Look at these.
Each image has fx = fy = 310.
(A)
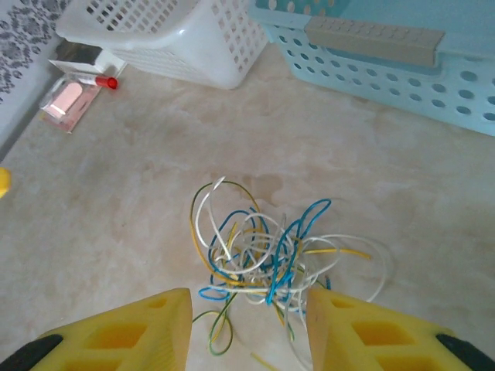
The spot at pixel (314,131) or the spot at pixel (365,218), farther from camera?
The spot at pixel (314,131)
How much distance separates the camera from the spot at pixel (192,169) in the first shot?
~11.9 in
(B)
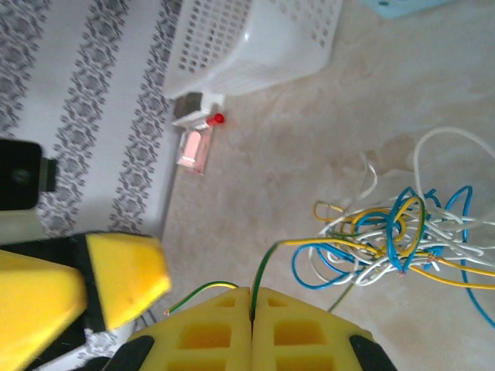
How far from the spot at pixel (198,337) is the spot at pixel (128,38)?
~29.2 in
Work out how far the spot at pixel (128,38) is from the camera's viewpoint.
~26.2 in
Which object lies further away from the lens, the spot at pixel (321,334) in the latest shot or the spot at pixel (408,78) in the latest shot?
The spot at pixel (408,78) in the latest shot
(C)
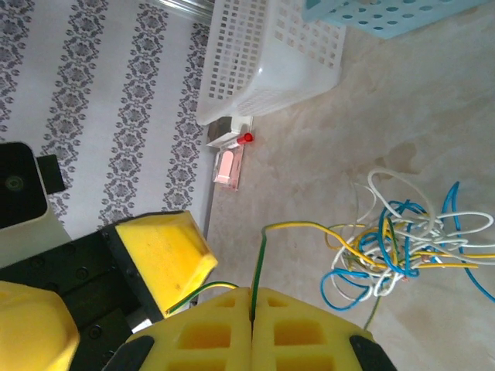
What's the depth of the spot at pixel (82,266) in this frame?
~6.4 in
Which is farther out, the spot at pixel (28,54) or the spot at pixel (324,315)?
The spot at pixel (28,54)
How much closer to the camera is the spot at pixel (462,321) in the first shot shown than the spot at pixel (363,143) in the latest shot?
4.5 in
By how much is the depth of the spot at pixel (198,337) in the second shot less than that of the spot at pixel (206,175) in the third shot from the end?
8.6 in
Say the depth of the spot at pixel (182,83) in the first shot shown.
~14.6 in
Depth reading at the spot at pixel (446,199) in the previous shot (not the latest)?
~6.9 in
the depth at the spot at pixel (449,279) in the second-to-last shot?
~6.5 in
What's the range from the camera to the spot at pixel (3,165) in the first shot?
~20.4 in
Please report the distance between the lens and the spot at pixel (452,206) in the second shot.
~6.7 in
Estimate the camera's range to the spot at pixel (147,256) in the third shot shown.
~6.2 in
